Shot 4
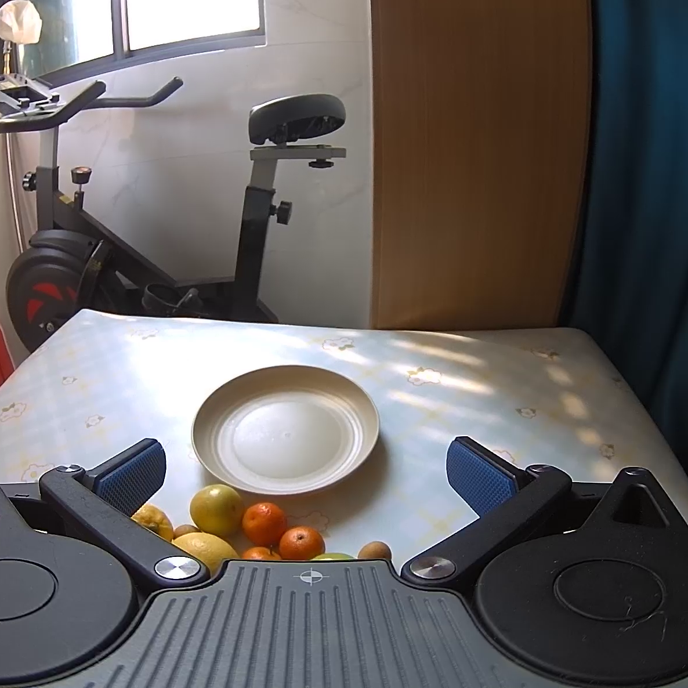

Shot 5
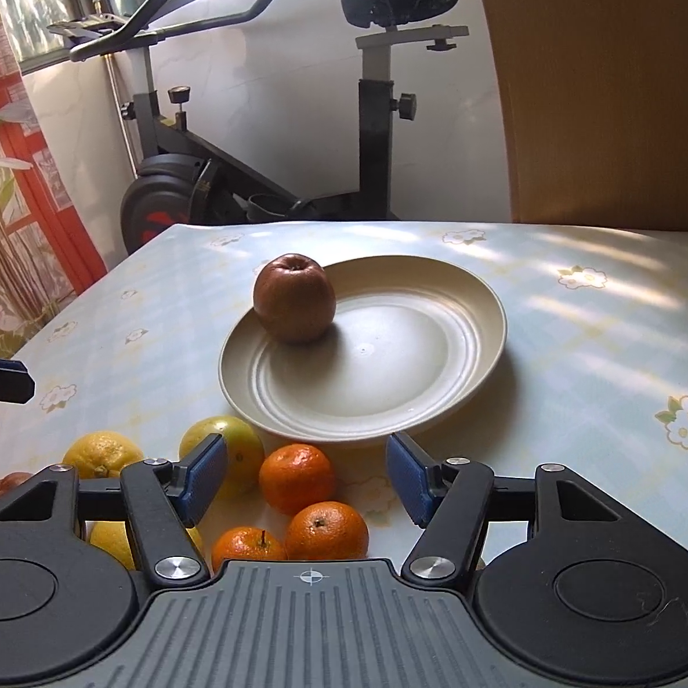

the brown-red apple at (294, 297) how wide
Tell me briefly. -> Looks like 0.058 meters.
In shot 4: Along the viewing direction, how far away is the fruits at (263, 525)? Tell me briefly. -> The depth is 0.335 meters.
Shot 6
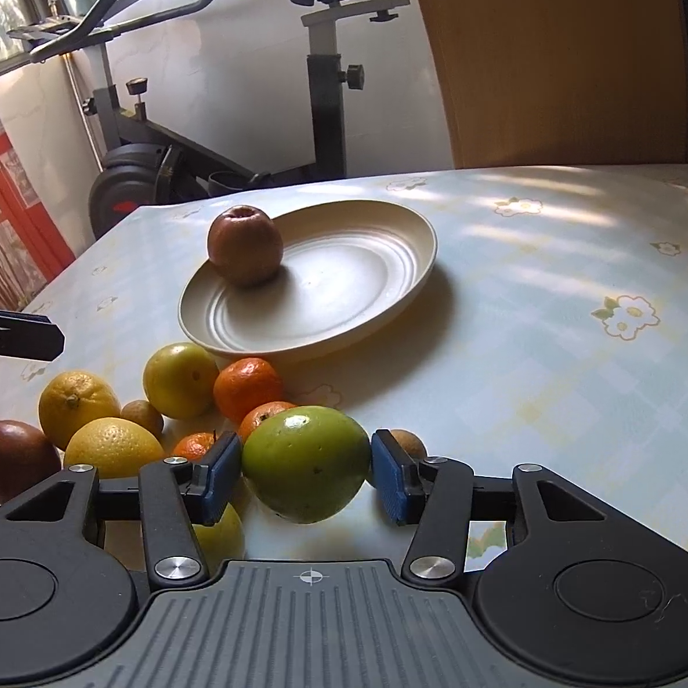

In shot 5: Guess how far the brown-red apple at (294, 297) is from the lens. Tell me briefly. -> The camera is 0.300 meters from the brown-red apple at (294, 297).
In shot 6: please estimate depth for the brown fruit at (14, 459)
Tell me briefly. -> Estimated at 0.216 meters.
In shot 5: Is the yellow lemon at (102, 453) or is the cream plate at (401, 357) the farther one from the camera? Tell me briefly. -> That would be the cream plate.
